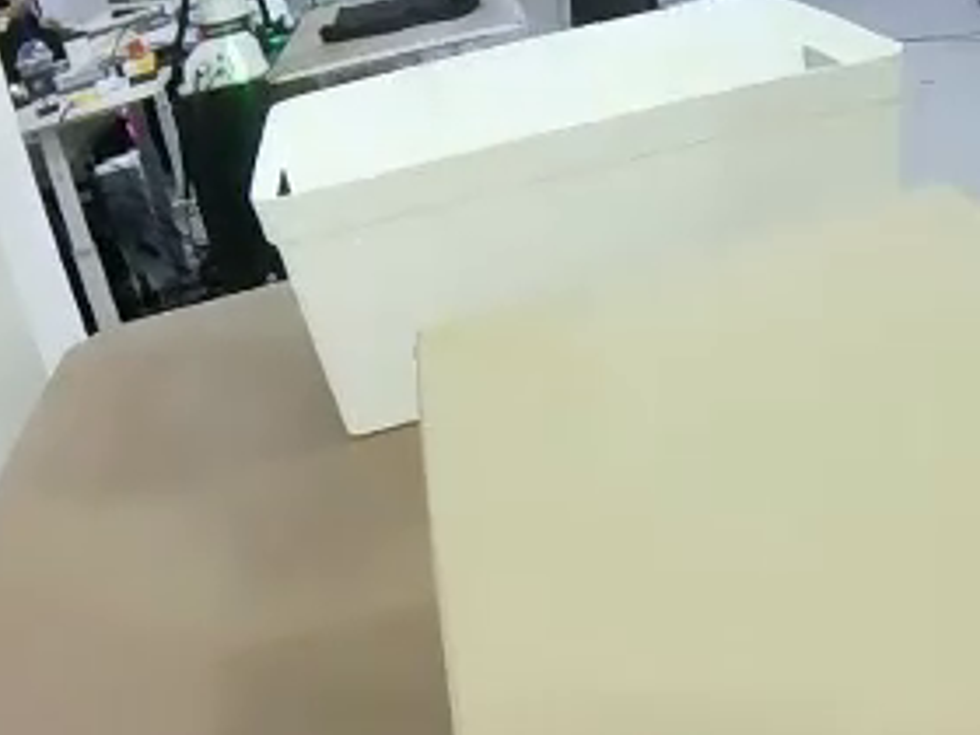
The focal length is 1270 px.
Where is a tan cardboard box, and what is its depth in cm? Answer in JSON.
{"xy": [936, 561], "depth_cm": 29.7}
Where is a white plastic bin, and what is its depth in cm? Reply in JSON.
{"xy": [586, 176], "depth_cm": 63.4}
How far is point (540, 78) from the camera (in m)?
0.842
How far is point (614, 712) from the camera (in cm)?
26.9
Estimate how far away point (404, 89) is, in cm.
82.5
